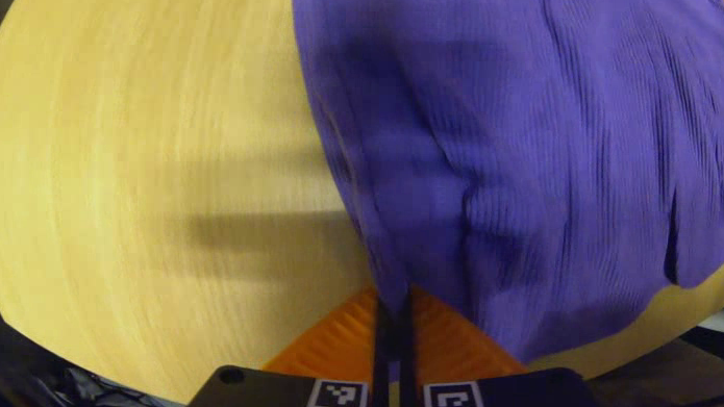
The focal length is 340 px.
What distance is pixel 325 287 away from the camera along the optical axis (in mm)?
154

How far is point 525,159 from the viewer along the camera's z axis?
0.448ft

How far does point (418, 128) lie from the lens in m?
0.140

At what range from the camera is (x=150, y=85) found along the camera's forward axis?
0.483 ft

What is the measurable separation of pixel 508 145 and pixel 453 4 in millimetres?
86

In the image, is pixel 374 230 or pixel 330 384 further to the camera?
pixel 374 230

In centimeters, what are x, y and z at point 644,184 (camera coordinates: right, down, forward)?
(16.0, -0.5, 14.1)

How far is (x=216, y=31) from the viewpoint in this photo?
0.478ft

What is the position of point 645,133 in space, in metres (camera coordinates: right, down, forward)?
(0.166, -0.040, 0.140)

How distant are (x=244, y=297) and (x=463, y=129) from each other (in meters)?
0.137

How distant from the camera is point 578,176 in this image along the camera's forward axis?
0.141 metres

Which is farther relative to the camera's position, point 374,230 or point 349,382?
point 374,230

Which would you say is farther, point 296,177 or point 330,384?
point 296,177

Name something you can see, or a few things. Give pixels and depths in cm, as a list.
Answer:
- light wood-grain table [145,122]: 14.8 cm
- purple ribbed-knit garment [521,91]: 13.5 cm

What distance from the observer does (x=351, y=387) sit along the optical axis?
2.98 inches

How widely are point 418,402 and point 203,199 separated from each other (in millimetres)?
134

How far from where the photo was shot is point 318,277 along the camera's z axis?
15.3 cm

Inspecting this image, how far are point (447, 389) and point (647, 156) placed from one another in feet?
0.589
